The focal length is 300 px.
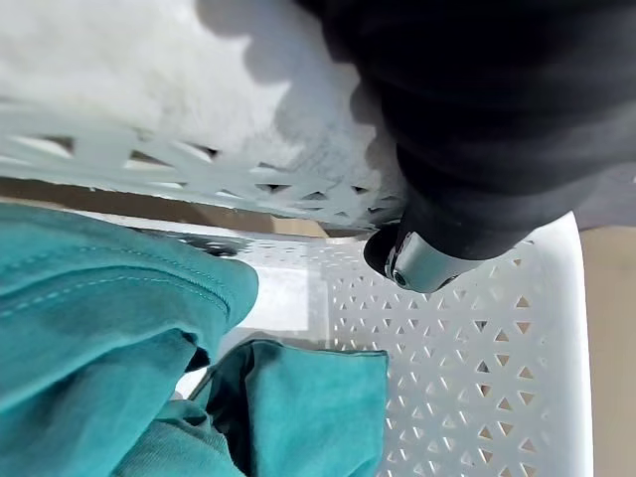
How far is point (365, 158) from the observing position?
2.57 inches

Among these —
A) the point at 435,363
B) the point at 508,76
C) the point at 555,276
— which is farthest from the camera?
the point at 435,363

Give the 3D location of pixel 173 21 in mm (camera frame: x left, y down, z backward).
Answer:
(19, -28, -37)

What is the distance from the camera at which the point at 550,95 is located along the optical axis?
0.039m

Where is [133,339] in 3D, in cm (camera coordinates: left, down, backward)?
(4.7, 2.3, -7.3)

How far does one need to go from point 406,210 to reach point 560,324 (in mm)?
85

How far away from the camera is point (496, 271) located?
131 millimetres

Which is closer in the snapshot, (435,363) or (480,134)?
(480,134)

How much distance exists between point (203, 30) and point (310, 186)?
0.038 meters

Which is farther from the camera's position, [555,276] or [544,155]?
[555,276]

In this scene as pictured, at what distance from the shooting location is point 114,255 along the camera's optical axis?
0.075 m

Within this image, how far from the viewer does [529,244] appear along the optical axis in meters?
0.120

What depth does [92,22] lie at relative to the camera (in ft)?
0.117

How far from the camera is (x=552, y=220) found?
6.0 cm

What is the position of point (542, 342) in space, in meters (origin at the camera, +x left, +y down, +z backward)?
(-0.085, 0.038, -0.117)

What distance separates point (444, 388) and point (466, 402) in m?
0.012

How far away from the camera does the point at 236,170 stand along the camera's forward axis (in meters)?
0.064

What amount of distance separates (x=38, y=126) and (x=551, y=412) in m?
0.165

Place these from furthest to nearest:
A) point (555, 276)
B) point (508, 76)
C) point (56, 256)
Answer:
1. point (555, 276)
2. point (56, 256)
3. point (508, 76)

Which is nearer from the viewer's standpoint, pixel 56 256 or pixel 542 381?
pixel 56 256

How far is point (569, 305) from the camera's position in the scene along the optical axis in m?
0.110

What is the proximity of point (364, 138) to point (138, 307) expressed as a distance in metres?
0.069

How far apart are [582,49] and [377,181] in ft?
0.139
